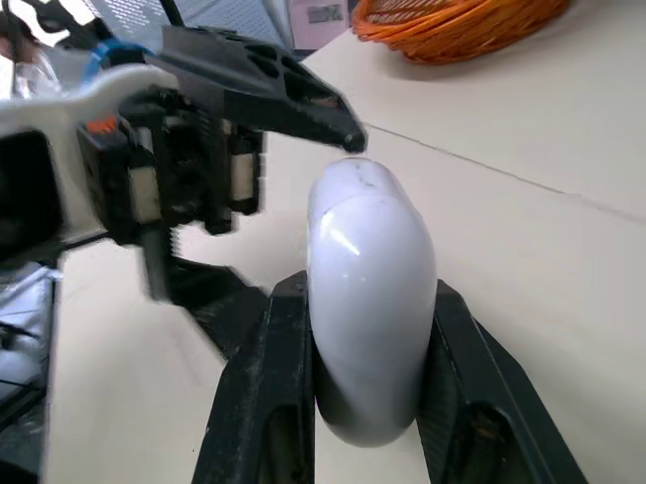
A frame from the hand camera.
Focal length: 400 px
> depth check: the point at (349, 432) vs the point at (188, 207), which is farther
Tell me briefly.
The point at (188, 207), by depth.
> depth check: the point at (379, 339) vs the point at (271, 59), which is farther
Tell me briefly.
The point at (271, 59), by depth.
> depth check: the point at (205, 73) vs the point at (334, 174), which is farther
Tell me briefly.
The point at (205, 73), by depth.
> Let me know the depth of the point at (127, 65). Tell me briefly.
0.158 m.
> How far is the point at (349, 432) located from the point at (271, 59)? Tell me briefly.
The distance is about 0.092 m.
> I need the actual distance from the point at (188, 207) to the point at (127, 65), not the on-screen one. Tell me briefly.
About 0.065 m apart.
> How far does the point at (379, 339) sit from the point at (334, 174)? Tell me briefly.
I'd say 0.036 m.
